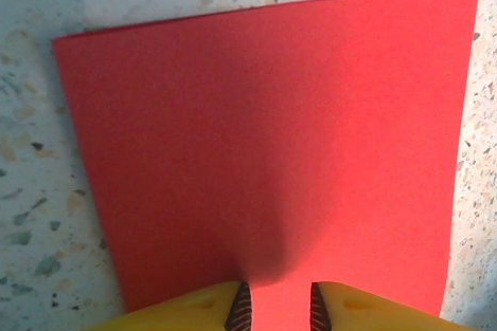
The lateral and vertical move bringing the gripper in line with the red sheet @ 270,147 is 0.00 metres to the left and 0.04 metres up.
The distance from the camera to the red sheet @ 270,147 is 0.08 metres.
